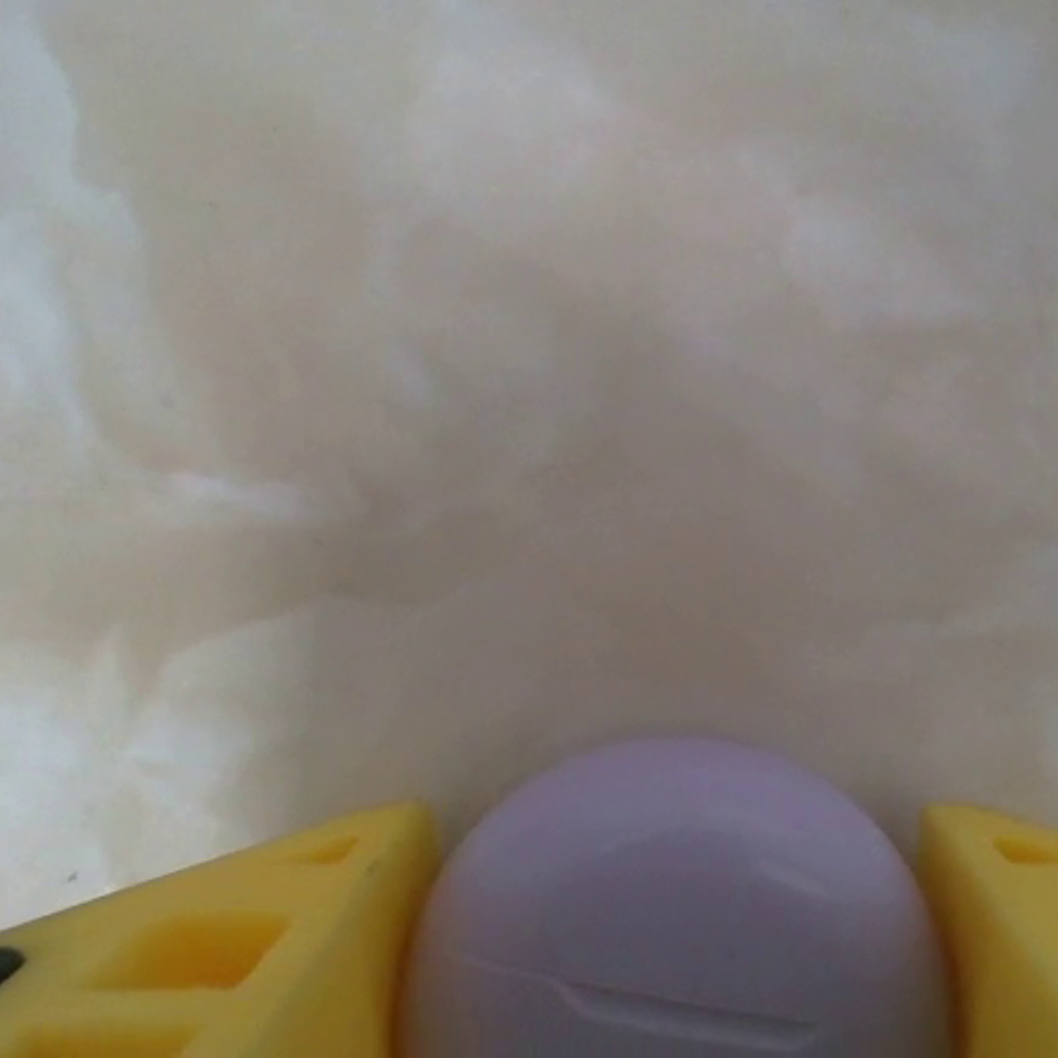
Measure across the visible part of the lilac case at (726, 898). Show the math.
True span ≈ 4.2 cm
Edges: (431, 898), (921, 898)
Span in the image = 921 - 431 = 490 px
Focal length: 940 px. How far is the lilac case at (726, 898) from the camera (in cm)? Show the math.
Distance from the camera = focal length * true span / span in the image = 940 * 4.2 / 490 = 8.1 cm
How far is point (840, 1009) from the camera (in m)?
0.073
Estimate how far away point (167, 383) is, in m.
0.095
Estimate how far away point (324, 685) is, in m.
0.095
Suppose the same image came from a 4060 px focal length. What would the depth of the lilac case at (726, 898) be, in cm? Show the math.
Distance from the camera = focal length * true span / span in the image = 4060 * 4.2 / 490 = 34.8 cm
